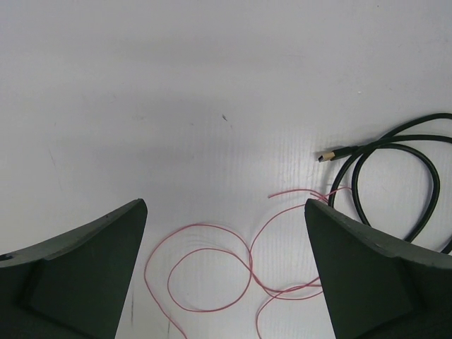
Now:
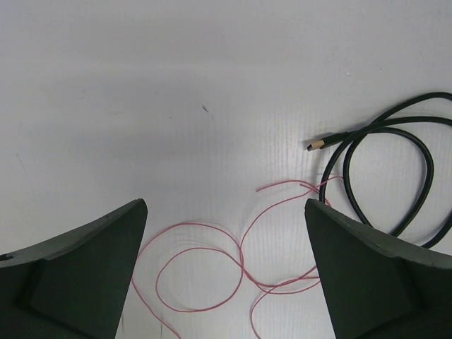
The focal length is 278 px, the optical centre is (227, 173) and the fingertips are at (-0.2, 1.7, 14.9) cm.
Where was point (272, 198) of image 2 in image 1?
[283, 205]
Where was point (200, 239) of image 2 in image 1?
[211, 241]
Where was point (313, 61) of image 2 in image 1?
[326, 79]
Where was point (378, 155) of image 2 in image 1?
[386, 169]
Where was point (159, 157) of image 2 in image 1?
[178, 161]
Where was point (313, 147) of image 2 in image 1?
[324, 158]
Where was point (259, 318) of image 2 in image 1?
[264, 322]
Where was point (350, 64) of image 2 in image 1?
[361, 83]
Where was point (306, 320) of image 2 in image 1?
[310, 329]
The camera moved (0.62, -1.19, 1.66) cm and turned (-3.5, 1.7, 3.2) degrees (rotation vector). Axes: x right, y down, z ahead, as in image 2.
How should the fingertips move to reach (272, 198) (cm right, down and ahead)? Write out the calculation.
Match in image 1: (283, 205)
Lens distortion: small
Without the rotation = (283, 205) rotated by (3.5, -1.7, -3.2) degrees = (275, 185)
Disparity in y = 185 - 198 = -13 px
Pixels from centre = 185 - 173 = 12 px
Depth = (focal length * move down - pixels from centre * move ahead) / disparity = (278 * (-1.19) - 12 * 1.66) / (-13) = (-330.82 - 19.92) / (-13) = -350.74 / (-13) = 27.0 cm
Right of the camera = (x - centre x) * depth / focal length = (272 - 227) * 27.0 / 278 = 4.4 cm
Down from the camera = (y - centre y) * depth / focal length = (198 - 173) * 27.0 / 278 = 2.4 cm
From the fingertips = (right, down, depth) - fingertips = (4.4, 2.4, 27.0) - (-0.2, 1.7, 14.9) = (4.6, 0.7, 12.1) cm
Between the fingers? no
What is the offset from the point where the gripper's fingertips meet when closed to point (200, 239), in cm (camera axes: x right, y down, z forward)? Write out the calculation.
Match in image 1: (211, 241)
Lens distortion: small
Without the rotation = (211, 241) rotated by (3.5, -1.7, -3.2) degrees = (206, 224)
Disparity in y = 224 - 239 = -15 px
Pixels from centre = 224 - 173 = 51 px
Depth = (focal length * move down - pixels from centre * move ahead) / disparity = (278 * (-1.19) - 51 * 1.66) / (-15) = (-330.82 - 84.66) / (-15) = -415.48 / (-15) = 27.7 cm
Right of the camera = (x - centre x) * depth / focal length = (200 - 227) * 27.7 / 278 = -2.7 cm
Down from the camera = (y - centre y) * depth / focal length = (239 - 173) * 27.7 / 278 = 6.6 cm
From the fingertips = (right, down, depth) - fingertips = (-2.7, 6.6, 27.7) - (-0.2, 1.7, 14.9) = (-2.5, 4.9, 12.8) cm
Between the fingers? no
